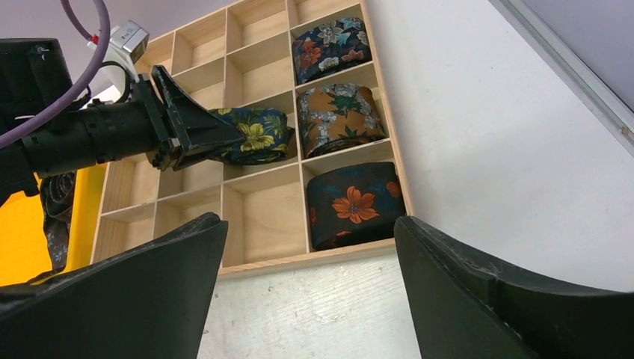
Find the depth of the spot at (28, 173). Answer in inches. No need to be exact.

10

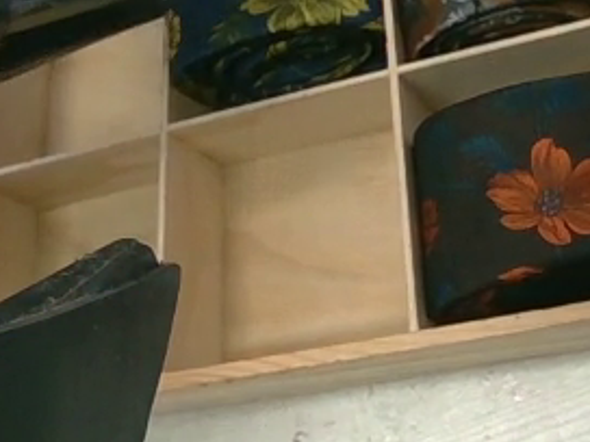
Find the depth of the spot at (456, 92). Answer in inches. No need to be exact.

15

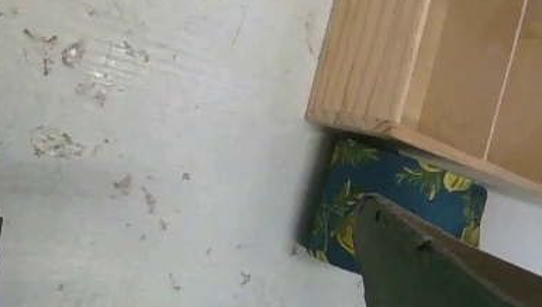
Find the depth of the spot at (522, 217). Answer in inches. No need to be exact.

23

